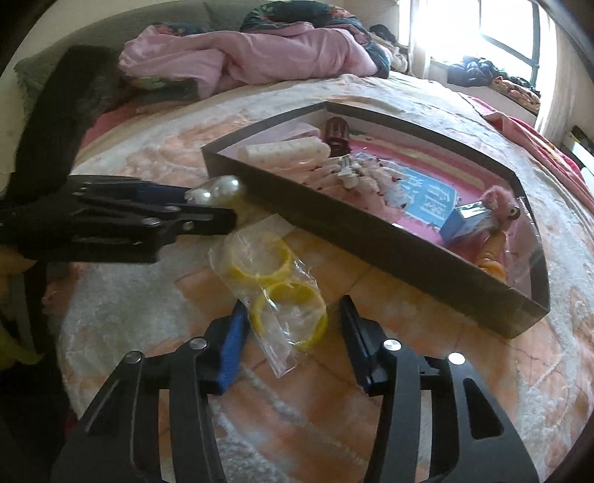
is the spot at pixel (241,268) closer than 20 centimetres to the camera Yes.
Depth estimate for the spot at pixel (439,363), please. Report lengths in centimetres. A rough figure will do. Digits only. 7
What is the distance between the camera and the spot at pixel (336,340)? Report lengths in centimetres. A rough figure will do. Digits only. 11
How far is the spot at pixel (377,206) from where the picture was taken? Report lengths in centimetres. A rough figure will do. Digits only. 15
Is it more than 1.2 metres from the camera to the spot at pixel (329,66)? No.
